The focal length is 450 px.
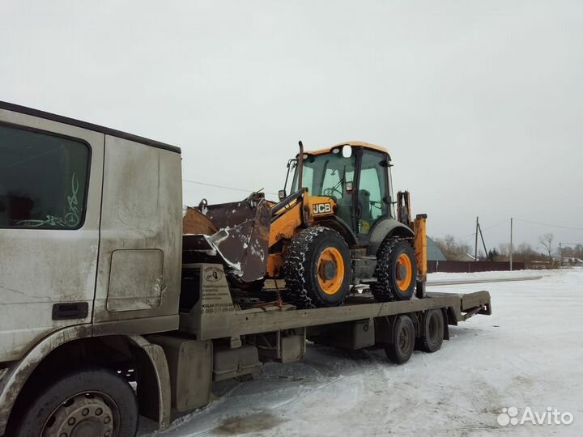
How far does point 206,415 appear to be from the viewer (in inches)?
182

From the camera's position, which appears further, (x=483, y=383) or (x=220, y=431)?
(x=483, y=383)

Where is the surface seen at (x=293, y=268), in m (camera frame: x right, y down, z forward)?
(0.02, 0.59, 5.29)

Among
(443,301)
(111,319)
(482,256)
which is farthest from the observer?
(482,256)

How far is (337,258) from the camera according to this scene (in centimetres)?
580

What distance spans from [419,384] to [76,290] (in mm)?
4482

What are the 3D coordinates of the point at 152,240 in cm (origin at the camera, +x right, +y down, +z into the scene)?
(-111, 18, 356)

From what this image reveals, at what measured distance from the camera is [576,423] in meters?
4.41

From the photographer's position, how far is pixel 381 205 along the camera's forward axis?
745cm

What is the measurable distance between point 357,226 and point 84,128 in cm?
439

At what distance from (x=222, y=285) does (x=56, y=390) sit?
5.16ft

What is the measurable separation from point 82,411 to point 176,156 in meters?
2.08

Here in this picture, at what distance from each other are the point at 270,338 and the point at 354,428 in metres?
1.24

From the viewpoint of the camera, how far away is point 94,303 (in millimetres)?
3164

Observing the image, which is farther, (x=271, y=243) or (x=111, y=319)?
(x=271, y=243)

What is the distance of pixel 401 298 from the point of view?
7.05 m

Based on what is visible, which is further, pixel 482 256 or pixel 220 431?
pixel 482 256

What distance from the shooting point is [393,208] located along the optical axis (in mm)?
7824

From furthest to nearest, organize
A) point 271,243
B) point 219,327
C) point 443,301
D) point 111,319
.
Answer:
point 443,301 → point 271,243 → point 219,327 → point 111,319

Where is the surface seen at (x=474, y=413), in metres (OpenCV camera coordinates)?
(1.94, 2.06, 4.71)

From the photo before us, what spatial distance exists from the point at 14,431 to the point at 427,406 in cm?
392

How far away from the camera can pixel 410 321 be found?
732cm

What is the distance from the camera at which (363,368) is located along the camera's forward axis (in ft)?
21.9
